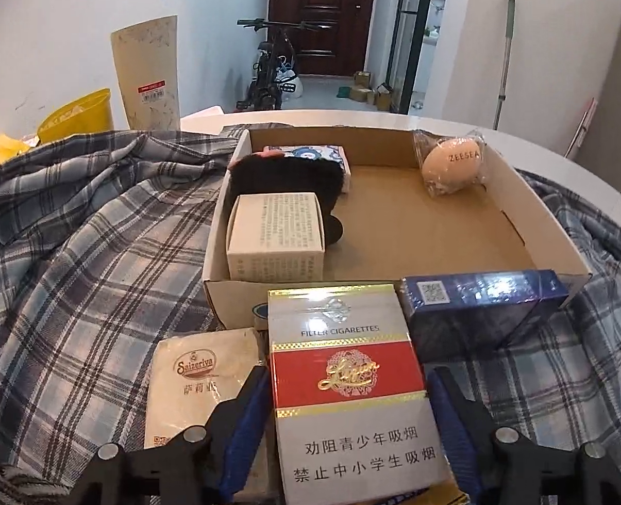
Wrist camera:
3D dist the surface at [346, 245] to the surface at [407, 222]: 6cm
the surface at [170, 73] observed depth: 31cm
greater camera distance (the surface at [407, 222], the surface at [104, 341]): the surface at [407, 222]
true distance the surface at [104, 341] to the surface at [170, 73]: 31cm
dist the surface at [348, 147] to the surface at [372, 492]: 27cm
